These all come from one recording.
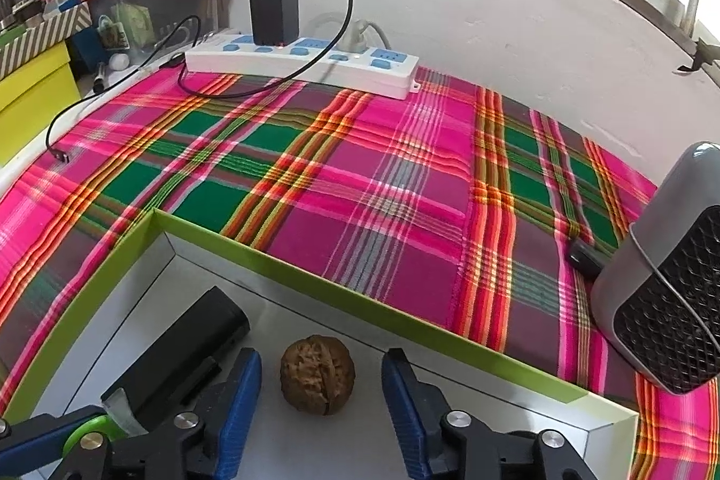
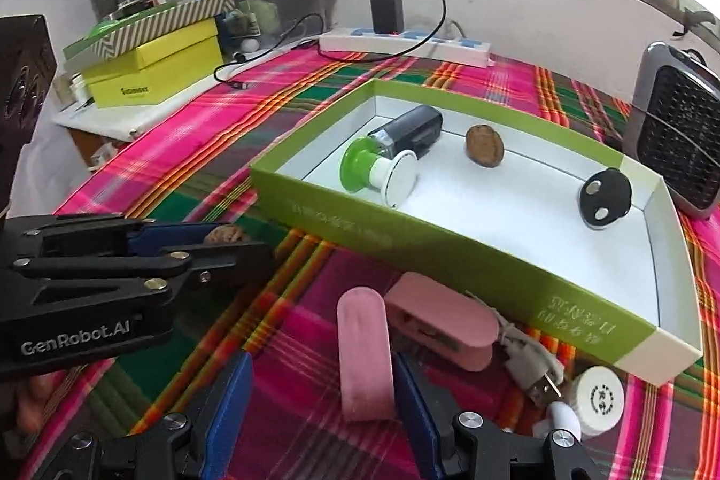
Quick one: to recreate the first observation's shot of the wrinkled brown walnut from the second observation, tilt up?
Yes

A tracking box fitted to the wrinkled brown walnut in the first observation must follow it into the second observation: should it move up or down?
Up

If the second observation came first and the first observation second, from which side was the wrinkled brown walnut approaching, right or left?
Right

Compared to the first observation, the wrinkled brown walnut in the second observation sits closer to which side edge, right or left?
Right

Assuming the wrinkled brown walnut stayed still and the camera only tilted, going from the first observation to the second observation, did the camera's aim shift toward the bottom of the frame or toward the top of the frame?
Toward the bottom of the frame

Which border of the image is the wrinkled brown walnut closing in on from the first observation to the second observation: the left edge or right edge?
Right edge

